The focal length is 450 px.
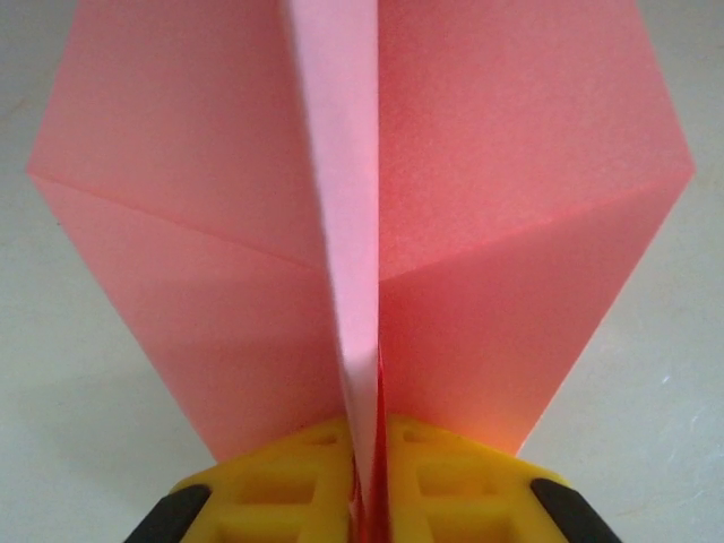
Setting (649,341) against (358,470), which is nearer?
(358,470)

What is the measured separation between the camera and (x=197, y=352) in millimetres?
91

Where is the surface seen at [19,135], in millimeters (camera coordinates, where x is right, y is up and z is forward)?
(-65, 26, 83)

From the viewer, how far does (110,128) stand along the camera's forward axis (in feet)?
0.254

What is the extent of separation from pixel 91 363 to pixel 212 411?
2.8 centimetres

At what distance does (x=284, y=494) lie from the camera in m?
0.070

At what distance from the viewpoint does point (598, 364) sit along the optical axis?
9.7 cm

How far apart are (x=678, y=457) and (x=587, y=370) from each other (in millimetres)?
34

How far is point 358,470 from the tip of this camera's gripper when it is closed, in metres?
0.022

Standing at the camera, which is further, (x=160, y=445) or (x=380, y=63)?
(x=160, y=445)

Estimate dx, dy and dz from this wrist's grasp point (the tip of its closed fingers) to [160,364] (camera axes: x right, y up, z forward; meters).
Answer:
(-0.045, 0.015, 0.001)

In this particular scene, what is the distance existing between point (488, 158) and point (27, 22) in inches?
3.34

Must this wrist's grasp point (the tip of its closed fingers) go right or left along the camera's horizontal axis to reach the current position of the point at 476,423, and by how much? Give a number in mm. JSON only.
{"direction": "right", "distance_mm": 23}

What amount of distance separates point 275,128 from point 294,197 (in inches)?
0.47

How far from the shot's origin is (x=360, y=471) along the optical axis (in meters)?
0.072

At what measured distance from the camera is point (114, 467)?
0.333ft

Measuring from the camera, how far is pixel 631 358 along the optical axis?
97mm

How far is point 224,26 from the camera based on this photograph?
0.239ft

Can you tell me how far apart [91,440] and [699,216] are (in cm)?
13.9

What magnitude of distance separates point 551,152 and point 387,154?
0.097ft

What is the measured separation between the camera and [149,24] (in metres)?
0.073

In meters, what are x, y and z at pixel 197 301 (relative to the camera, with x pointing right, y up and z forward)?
(-0.032, -0.006, 0.086)

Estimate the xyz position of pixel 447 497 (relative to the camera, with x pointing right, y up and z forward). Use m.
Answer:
(0.012, -0.031, 0.061)

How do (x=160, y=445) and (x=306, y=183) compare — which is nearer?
(x=306, y=183)

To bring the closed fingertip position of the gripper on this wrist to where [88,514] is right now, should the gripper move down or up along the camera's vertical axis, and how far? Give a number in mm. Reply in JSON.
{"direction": "down", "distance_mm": 23}
